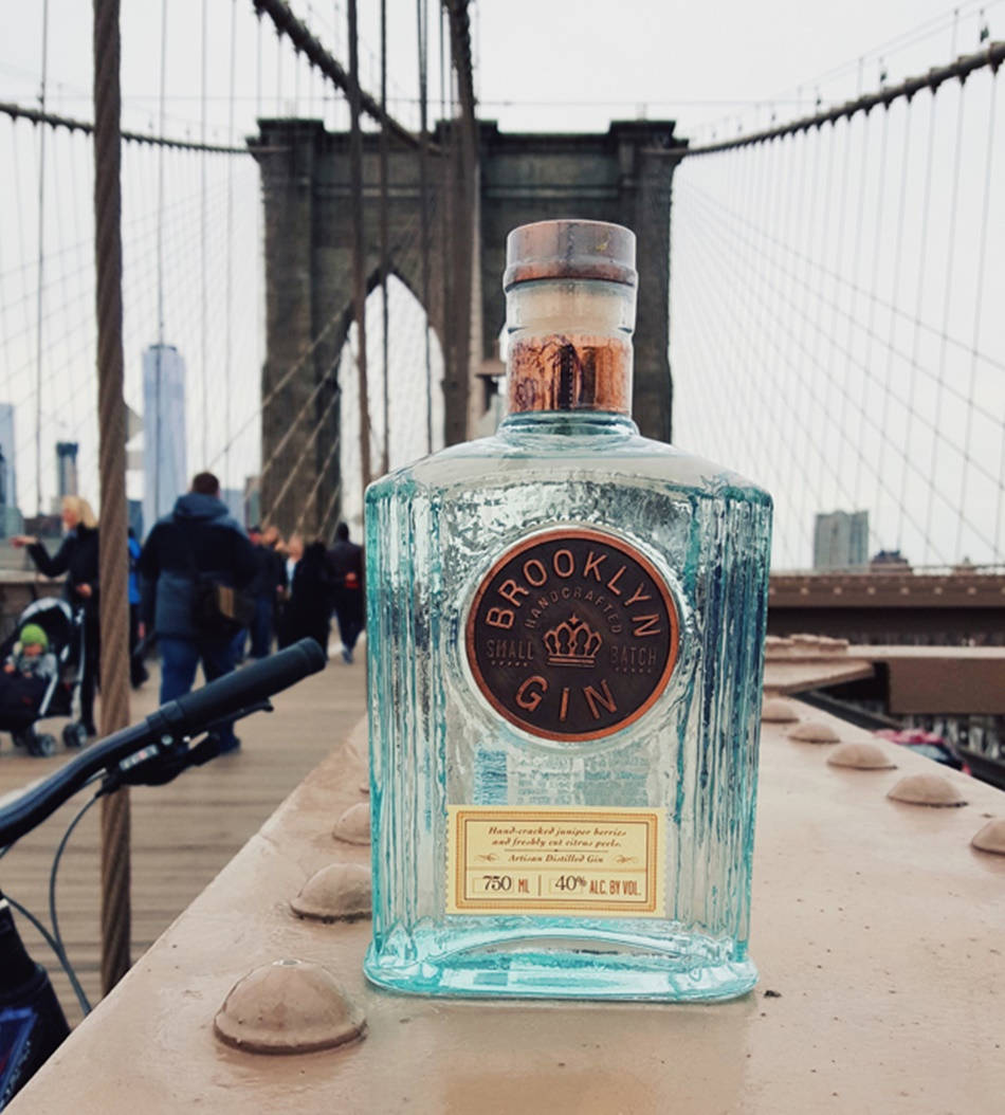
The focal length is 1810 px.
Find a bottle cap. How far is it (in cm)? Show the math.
Location: (570, 252)
Edge pixels: (507, 252), (634, 251)
Apparent span = sqrt((634 - 507)^2 + (252 - 251)^2) = 127 px
True span ≈ 3.5 cm
Depth = focal length * true span / apparent span = 1810 * 3.5 / 127 = 49.9 cm
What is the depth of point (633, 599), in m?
0.488
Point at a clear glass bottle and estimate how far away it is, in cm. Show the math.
Location: (566, 678)
Edge pixels: (560, 995), (571, 221)
Apparent span = sqrt((571 - 560)^2 + (995 - 221)^2) = 774 px
True span ≈ 21.2 cm
Depth = focal length * true span / apparent span = 1810 * 21.2 / 774 = 49.6 cm
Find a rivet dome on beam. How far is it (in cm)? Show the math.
Location: (288, 1010)
Edge pixels: (217, 1013), (360, 1009)
Apparent span = sqrt((360 - 217)^2 + (1013 - 1009)^2) = 143 px
True span ≈ 3.6 cm
Depth = focal length * true span / apparent span = 1810 * 3.6 / 143 = 45.6 cm
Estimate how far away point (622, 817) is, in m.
0.493
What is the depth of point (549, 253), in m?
0.497
